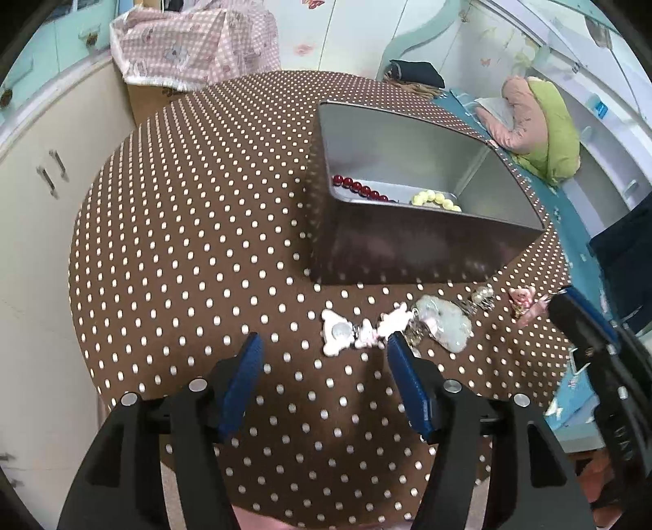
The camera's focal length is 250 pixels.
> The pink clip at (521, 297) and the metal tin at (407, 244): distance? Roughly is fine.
around 13 cm
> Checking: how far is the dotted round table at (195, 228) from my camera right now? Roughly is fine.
around 15 cm
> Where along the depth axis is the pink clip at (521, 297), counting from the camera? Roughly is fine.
around 16 cm
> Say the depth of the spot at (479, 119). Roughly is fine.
around 116 cm
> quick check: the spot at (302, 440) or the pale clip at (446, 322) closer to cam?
the spot at (302, 440)
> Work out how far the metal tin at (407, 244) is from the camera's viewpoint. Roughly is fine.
around 12 cm
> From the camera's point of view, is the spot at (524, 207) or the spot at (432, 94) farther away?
the spot at (432, 94)
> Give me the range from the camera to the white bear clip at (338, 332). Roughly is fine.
around 13 cm
